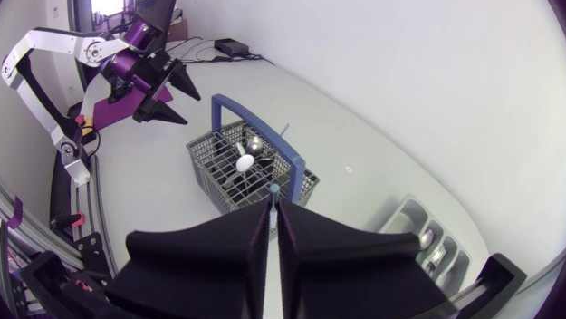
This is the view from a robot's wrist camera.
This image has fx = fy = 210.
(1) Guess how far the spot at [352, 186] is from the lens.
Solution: I'd say 20.3in.
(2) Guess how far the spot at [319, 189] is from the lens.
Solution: I'd say 19.4in.
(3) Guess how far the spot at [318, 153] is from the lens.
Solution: I'd say 22.8in.
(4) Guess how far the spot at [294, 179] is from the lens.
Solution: I'd say 10.5in.
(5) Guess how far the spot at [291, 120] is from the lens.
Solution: I'd say 26.5in.
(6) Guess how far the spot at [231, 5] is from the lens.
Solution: I'd say 41.3in.
